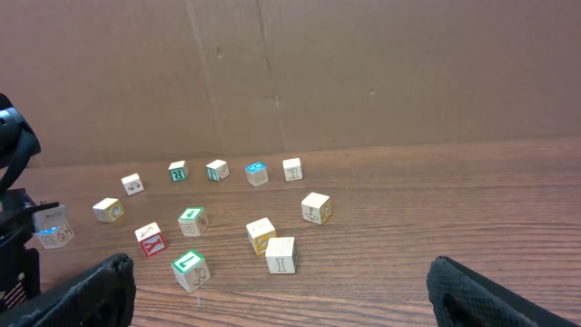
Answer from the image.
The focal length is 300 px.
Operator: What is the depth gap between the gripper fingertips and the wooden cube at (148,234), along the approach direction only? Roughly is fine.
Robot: about 25 centimetres
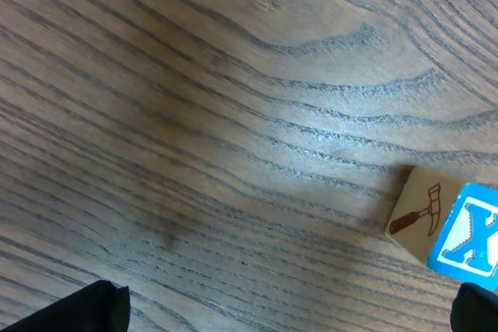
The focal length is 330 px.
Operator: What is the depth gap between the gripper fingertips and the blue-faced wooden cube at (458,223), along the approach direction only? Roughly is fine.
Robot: about 2 centimetres
